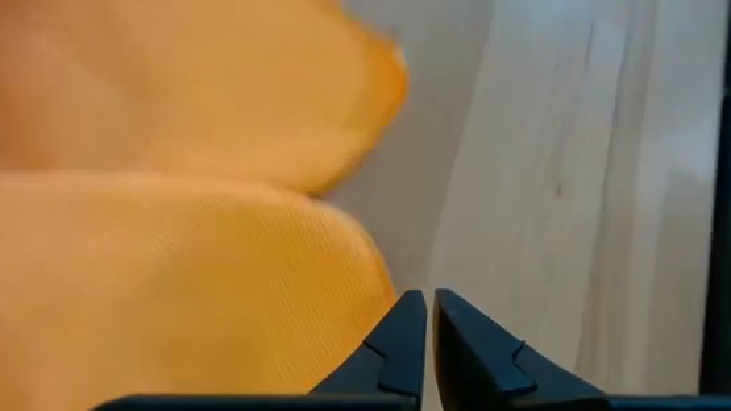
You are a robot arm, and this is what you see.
In the left-right direction, how far is the orange towel near column 167, row 285 from the fingers?
A. left 0.09 m
B. right 0.09 m
-> A.
What's the along-axis gap between the gripper tips and the orange towel near column 167, row 285?
A. 0.12 m
B. 0.08 m
C. 0.05 m
-> C.
